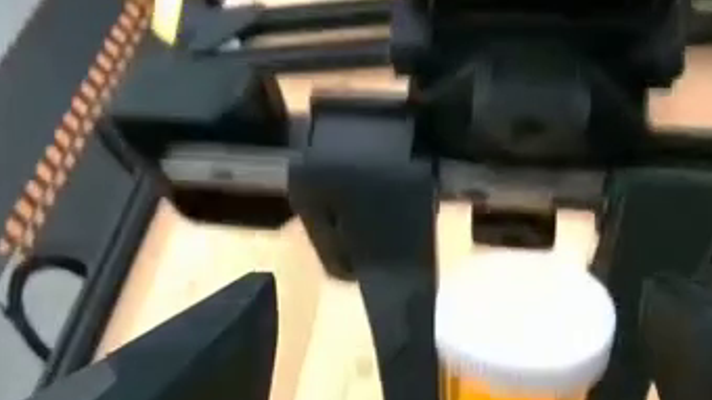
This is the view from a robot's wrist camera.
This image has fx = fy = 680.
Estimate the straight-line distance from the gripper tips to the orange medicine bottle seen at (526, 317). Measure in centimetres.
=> 1.6 cm
